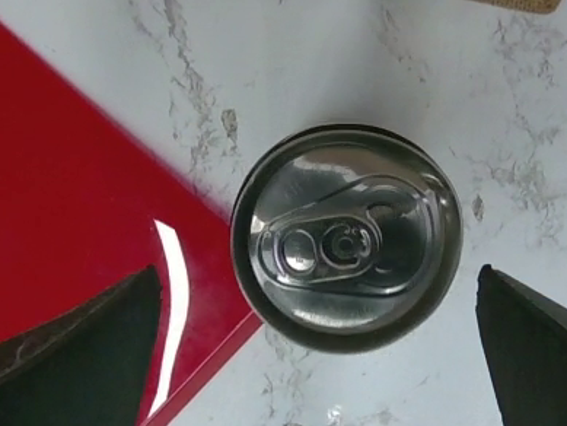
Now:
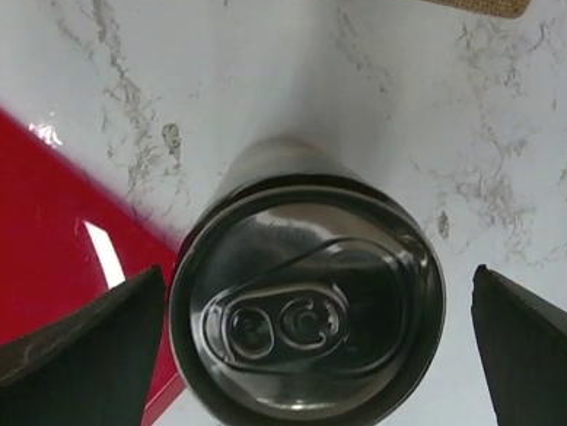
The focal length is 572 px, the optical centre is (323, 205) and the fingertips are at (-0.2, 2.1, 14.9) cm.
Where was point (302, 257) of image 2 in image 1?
[342, 190]
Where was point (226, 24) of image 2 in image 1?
[279, 19]
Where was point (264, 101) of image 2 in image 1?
[313, 90]
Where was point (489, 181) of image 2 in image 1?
[522, 167]
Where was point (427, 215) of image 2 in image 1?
[463, 198]
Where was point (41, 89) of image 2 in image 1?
[117, 77]
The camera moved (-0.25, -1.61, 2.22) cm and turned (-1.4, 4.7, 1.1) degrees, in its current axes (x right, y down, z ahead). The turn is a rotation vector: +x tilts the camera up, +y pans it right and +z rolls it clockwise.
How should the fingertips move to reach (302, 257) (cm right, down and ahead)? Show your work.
Same point in image 1: (342, 190)
Lens distortion: small
Corrected for the turn = (342, 190) rotated by (1.4, -4.7, -1.1) degrees = (295, 176)
Shift in y = 176 - 257 = -81 px
Pixels from centre = 176 - 205 = -29 px
Depth = (focal length * move down - pixels from centre * move ahead) / shift = (572 * (-1.61) - (-29) * 2.22) / (-81) = (-920.92 - (-64.38)) / (-81) = -856.54 / (-81) = 10.6 cm
Right of the camera = (x - centre x) * depth / focal length = (302 - 323) * 10.6 / 572 = -0.4 cm
Down from the camera = (y - centre y) * depth / focal length = (257 - 205) * 10.6 / 572 = 1.0 cm
From the fingertips = (right, down, depth) - fingertips = (-0.4, 1.0, 10.6) - (-0.2, 2.1, 14.9) = (-0.2, -1.1, -4.3) cm
Would closing now pinch that exact spot? no
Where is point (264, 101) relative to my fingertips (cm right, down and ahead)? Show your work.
Same point in image 1: (313, 90)
Lens distortion: small
Corrected for the turn = (313, 90) rotated by (1.4, -4.7, -1.1) degrees = (263, 75)
Shift in y = 75 - 101 = -26 px
Pixels from centre = 75 - 205 = -130 px
Depth = (focal length * move down - pixels from centre * move ahead) / shift = (572 * (-1.61) - (-130) * 2.22) / (-26) = (-920.92 - (-288.6)) / (-26) = -632.32 / (-26) = 24.3 cm
Right of the camera = (x - centre x) * depth / focal length = (264 - 323) * 24.3 / 572 = -2.5 cm
Down from the camera = (y - centre y) * depth / focal length = (101 - 205) * 24.3 / 572 = -4.4 cm
From the fingertips = (right, down, depth) - fingertips = (-2.5, -4.4, 24.3) - (-0.2, 2.1, 14.9) = (-2.3, -6.5, 9.4) cm
Would closing now pinch that exact spot? no
